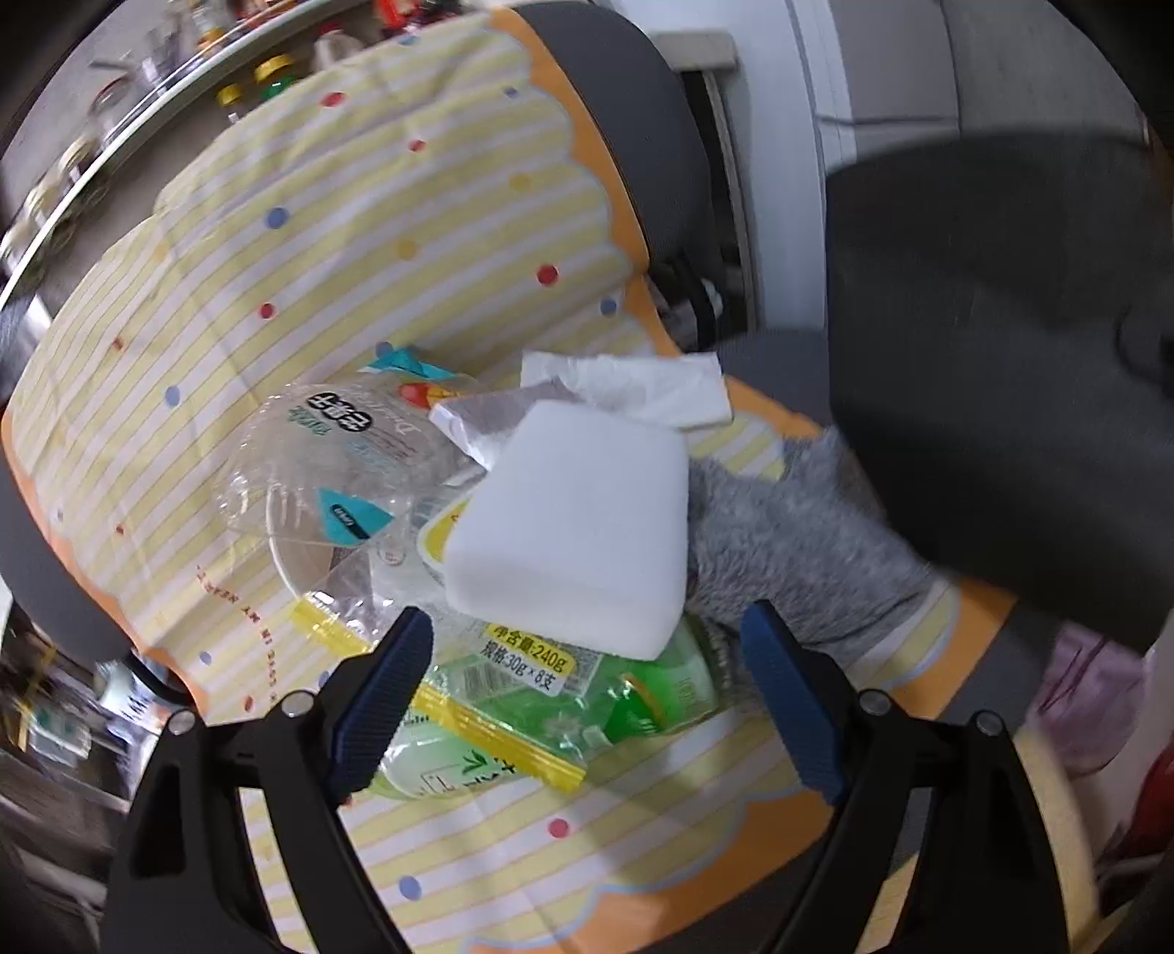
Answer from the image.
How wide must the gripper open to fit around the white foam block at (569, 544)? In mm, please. Around 69mm across.
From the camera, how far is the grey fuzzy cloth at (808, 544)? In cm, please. 16.6cm, roughly.
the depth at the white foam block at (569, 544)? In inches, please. I'd say 5.1in.
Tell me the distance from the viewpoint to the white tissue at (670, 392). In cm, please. Roughly 33.8cm.
